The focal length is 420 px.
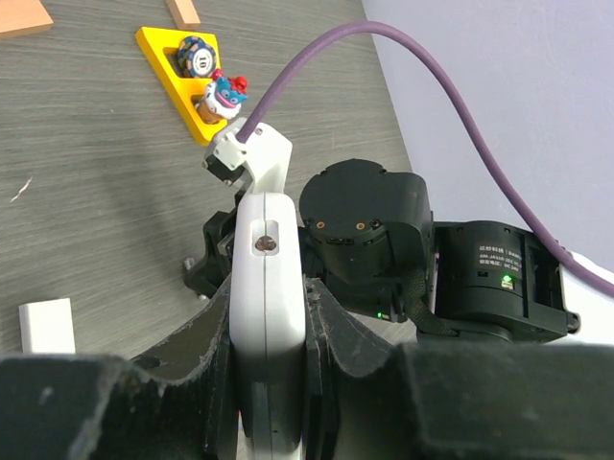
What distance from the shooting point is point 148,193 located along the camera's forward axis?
38.9 centimetres

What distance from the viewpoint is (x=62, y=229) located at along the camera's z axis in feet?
1.067

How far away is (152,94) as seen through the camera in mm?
414

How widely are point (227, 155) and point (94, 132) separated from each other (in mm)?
171

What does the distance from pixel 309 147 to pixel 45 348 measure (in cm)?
41.8

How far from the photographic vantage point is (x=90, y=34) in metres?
0.377

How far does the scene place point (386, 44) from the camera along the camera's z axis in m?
0.832

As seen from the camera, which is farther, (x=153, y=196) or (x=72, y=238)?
(x=153, y=196)

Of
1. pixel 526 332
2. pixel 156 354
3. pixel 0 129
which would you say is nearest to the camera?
pixel 156 354

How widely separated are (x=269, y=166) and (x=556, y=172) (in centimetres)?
63.0

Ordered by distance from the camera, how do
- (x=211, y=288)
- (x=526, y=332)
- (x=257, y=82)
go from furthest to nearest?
1. (x=257, y=82)
2. (x=211, y=288)
3. (x=526, y=332)

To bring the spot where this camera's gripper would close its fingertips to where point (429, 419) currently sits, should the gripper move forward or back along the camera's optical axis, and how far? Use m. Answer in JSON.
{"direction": "back", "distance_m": 0.115}

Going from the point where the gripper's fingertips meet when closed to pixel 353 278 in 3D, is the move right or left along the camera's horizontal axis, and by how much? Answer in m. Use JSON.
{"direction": "right", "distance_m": 0.038}

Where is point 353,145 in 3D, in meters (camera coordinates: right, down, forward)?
(0.075, -0.139, 0.683)

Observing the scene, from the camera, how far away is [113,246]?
0.354 metres

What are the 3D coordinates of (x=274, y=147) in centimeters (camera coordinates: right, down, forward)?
(-2.3, -5.8, 28.8)

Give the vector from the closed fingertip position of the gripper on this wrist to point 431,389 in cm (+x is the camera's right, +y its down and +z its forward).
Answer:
(2.2, -0.5, -11.4)

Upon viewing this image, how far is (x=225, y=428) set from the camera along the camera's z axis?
9.3 cm

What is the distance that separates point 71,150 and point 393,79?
2.179ft

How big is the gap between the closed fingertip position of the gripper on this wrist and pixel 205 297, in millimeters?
284

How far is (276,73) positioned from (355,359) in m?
0.558

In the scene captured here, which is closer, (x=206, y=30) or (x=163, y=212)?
(x=163, y=212)

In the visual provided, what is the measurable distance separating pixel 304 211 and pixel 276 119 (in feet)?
1.158

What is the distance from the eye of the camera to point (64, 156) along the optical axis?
337 mm

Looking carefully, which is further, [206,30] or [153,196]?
[206,30]

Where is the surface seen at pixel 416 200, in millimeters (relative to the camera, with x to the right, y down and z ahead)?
(57, -15, 218)

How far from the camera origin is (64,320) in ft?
0.956
